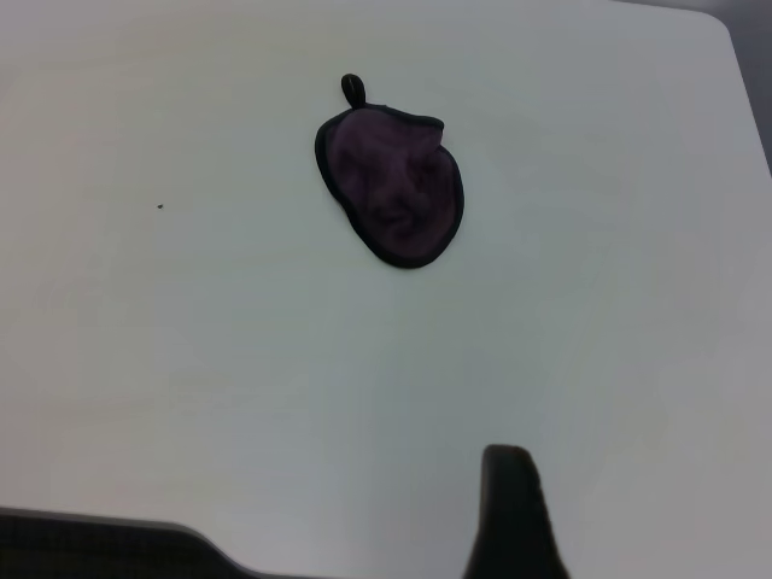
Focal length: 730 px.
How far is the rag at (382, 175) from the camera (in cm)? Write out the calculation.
Actual span ≈ 14.5 cm
Edges: (315, 139), (461, 217)
Span in the image = √((461 - 315)² + (217 - 139)²) = 166 px
Depth = focal length × actual span / span in the image = 730 × 14.5 / 166 = 63.8 cm
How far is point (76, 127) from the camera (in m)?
0.617
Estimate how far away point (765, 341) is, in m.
0.565
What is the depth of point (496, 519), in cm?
9.9
